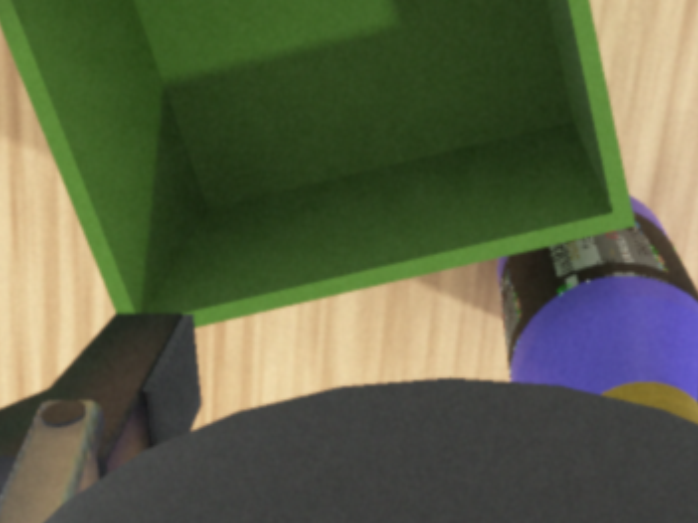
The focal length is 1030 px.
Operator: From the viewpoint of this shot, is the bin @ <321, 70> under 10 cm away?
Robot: nope
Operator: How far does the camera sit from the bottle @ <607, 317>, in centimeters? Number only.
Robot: 21.6
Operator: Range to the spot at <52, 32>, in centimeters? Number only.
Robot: 21.7
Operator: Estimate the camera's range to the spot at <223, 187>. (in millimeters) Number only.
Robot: 288
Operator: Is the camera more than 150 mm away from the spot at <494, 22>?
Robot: yep
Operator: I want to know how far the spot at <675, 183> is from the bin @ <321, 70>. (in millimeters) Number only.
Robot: 103
